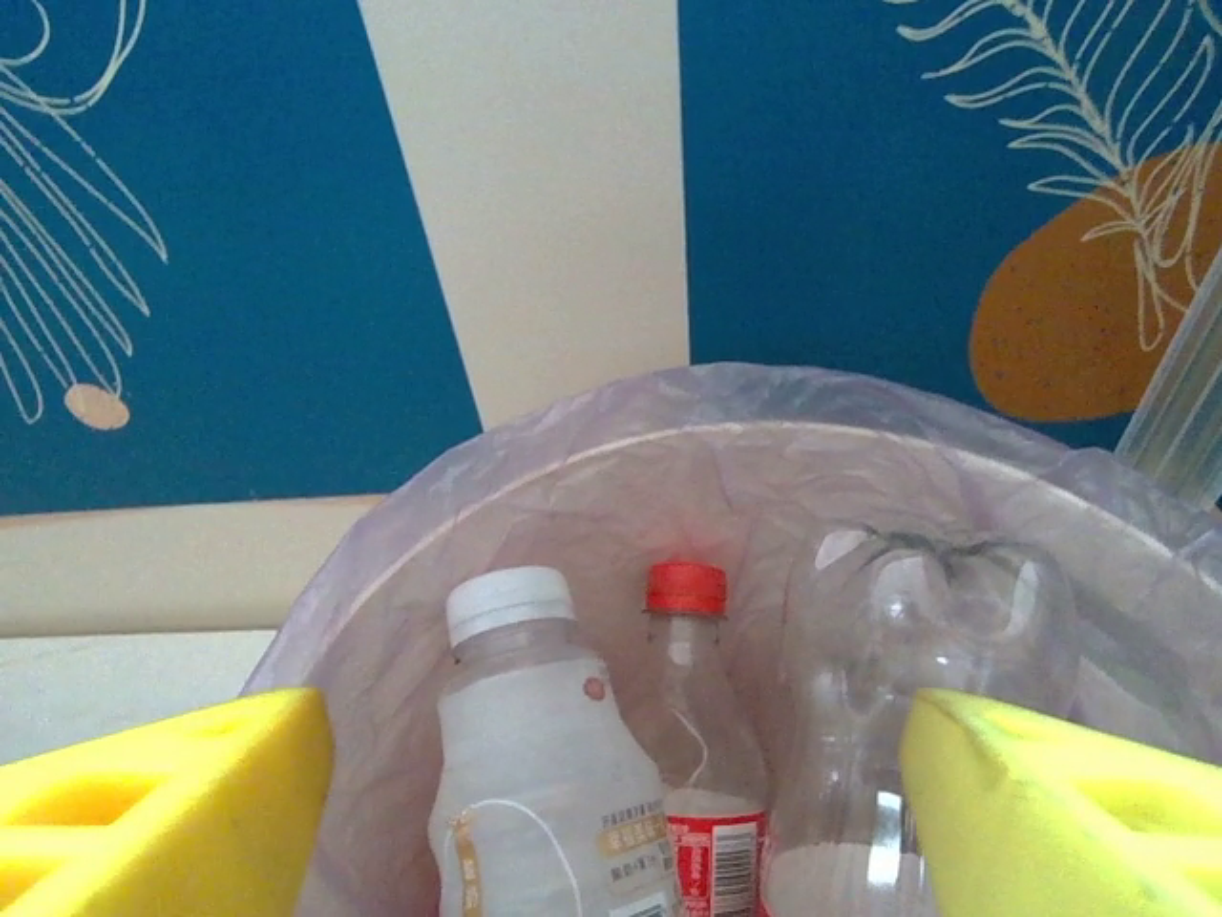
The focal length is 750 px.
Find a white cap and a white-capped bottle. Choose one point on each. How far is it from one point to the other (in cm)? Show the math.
White cap: at (520, 593), depth: about 22.4 cm
White-capped bottle: at (548, 822), depth: about 18.9 cm
Difference across the image: about 5.3 cm
Depth difference = 22.4 - 18.9 = 3.5 cm
Distance = sqrt(difference across the image^2 + depth difference^2) = sqrt(5.3^2 + 3.5^2) = 6.4 cm
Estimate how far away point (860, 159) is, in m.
0.326
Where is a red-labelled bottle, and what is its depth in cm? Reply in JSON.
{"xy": [694, 730], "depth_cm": 25.0}
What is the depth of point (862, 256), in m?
0.359
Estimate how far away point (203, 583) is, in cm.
55.7
